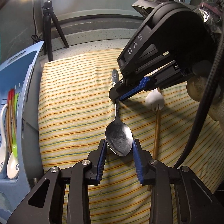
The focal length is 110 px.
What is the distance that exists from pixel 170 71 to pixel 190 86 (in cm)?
5.1

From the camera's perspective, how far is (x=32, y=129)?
4.78 inches

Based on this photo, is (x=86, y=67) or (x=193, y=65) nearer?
(x=193, y=65)

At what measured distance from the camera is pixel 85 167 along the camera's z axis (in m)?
0.072

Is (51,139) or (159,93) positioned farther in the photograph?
(159,93)

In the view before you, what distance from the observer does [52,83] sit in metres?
0.177

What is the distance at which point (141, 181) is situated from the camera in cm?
6.2

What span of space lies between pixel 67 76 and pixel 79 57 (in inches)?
2.62

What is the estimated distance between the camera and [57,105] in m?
0.156

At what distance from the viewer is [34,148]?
111mm

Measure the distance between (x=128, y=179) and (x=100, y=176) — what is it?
0.055m

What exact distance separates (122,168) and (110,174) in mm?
16

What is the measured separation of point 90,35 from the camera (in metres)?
0.321

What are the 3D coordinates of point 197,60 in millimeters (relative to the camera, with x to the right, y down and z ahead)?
(73, -45, 61)

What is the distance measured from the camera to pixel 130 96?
149mm

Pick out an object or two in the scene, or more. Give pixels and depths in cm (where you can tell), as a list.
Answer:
- striped cloth (73, 103): 15.9 cm
- blue basket (27, 89)
- metal spoon (118, 138): 12.7 cm
- wooden chopstick (156, 133): 13.8 cm
- white fork-tipped spoon (154, 100): 16.1 cm

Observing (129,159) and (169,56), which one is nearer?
(169,56)

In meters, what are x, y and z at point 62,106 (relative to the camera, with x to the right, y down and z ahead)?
(-0.077, -0.009, 0.155)
